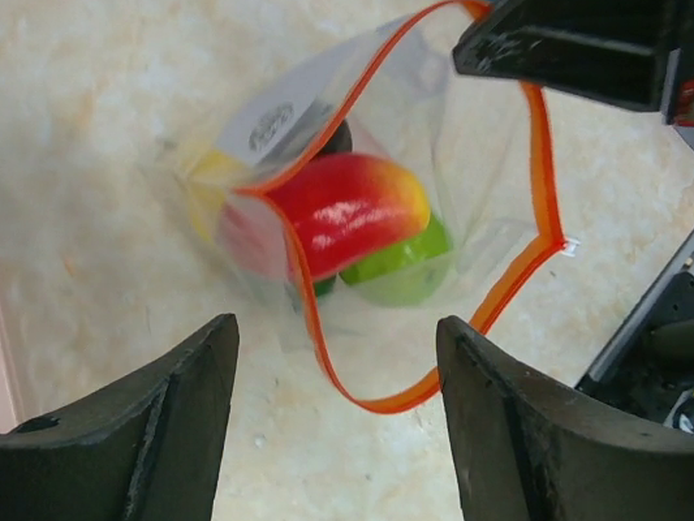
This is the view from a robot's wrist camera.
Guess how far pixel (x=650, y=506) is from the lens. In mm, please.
53

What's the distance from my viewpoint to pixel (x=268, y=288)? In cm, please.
40.3

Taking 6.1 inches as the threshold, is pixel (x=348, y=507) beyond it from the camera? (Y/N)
Y

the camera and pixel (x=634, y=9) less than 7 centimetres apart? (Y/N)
N

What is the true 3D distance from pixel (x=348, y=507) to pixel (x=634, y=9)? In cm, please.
35.3

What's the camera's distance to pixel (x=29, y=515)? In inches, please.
2.1

